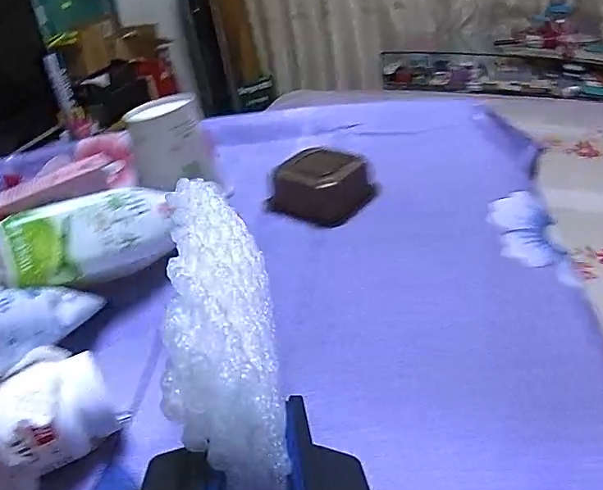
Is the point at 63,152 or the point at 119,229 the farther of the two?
the point at 63,152

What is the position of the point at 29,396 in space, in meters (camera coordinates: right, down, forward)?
(-0.111, 0.061, 0.178)

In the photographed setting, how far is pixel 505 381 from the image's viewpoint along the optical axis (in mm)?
215

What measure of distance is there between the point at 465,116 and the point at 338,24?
2502 millimetres

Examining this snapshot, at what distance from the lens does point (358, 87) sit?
2830 millimetres

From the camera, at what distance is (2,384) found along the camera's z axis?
0.597 ft

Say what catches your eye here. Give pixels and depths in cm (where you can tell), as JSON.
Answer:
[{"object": "purple flowered tablecloth", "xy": [421, 376], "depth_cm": 22.5}, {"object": "white foam net sheet", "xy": [217, 327]}, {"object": "green-labelled bottle", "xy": [84, 245], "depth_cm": 27.6}]

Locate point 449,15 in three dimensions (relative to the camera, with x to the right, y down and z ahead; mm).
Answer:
(839, -1280, 2526)

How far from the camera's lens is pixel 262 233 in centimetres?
35.1

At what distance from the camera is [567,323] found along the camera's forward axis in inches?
9.40

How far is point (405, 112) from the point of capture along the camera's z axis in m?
0.463

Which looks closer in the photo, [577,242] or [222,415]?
[222,415]

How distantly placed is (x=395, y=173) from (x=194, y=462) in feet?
1.101

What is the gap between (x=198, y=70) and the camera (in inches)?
97.15

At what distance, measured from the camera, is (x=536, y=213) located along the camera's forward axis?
0.326m

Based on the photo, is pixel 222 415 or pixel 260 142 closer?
pixel 222 415

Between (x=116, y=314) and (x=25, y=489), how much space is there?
0.138m

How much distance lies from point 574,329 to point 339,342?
0.126 m
